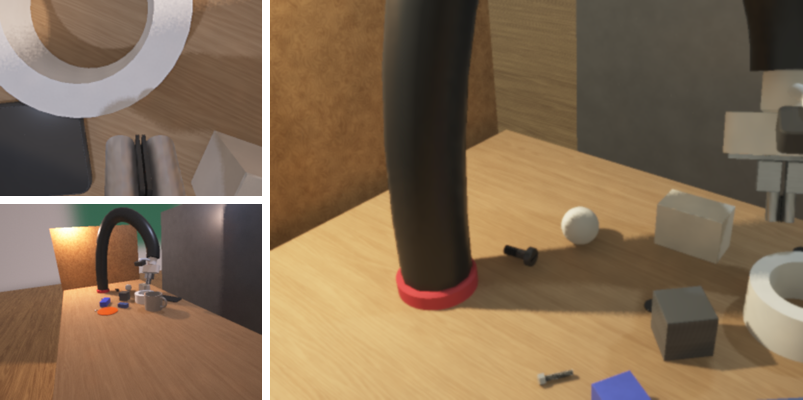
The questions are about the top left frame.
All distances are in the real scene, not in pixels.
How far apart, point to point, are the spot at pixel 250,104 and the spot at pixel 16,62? About 14.9 centimeters.
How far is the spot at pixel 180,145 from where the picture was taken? The camera is 20.9 centimeters from the spot at pixel 180,145.
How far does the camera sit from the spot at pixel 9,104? About 19.3 centimeters from the camera.
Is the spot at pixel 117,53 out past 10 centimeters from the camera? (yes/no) Yes.
